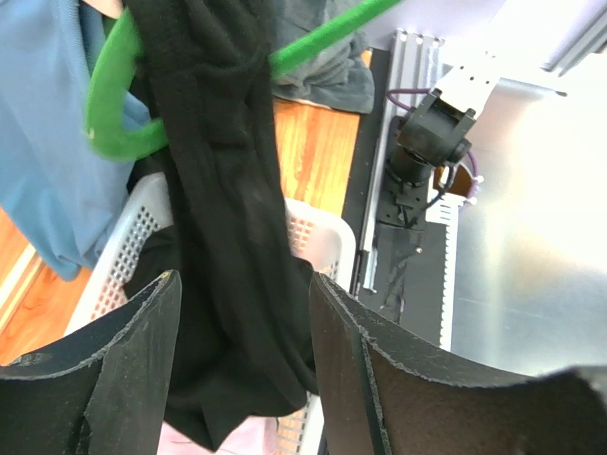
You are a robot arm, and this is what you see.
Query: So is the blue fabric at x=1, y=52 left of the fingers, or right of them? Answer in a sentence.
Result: To reach the blue fabric at x=1, y=52, the hand has to go left.
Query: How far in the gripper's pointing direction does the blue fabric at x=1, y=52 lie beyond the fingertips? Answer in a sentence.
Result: The forward offset of the blue fabric at x=1, y=52 from the gripper's fingertips along the gripper's axis is 218 millimetres.
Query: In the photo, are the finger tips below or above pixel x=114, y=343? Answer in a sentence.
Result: In the photo, the finger tips are above pixel x=114, y=343.
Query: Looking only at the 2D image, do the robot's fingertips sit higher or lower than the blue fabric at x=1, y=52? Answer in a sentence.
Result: In the 2D image, the robot's fingertips appear lower than the blue fabric at x=1, y=52.
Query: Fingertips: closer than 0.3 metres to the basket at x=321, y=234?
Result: no
